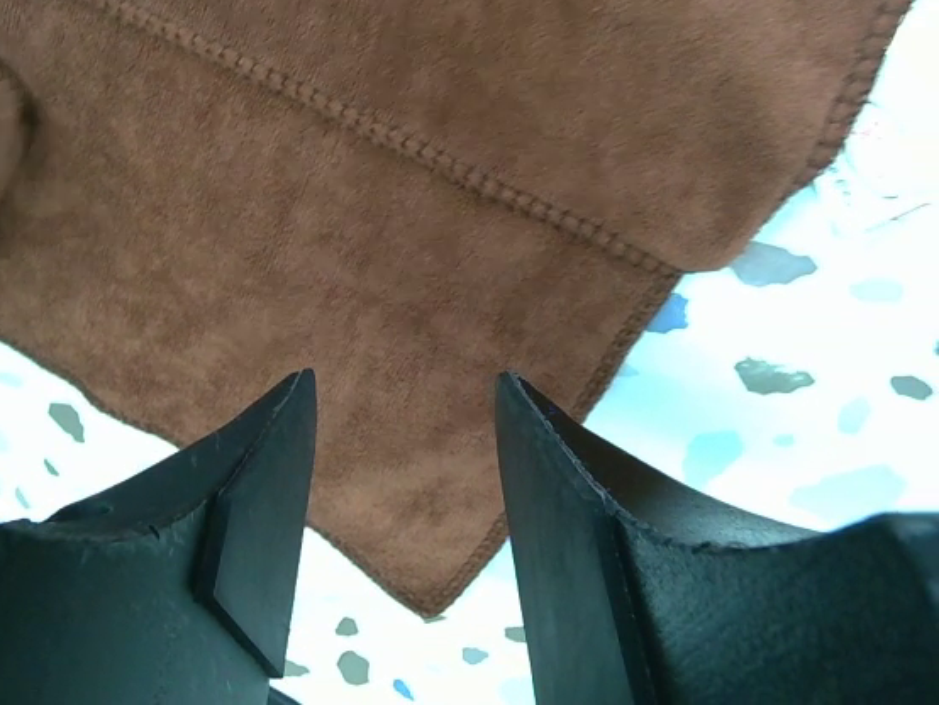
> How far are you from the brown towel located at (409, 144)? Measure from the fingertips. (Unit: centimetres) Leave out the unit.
6.5
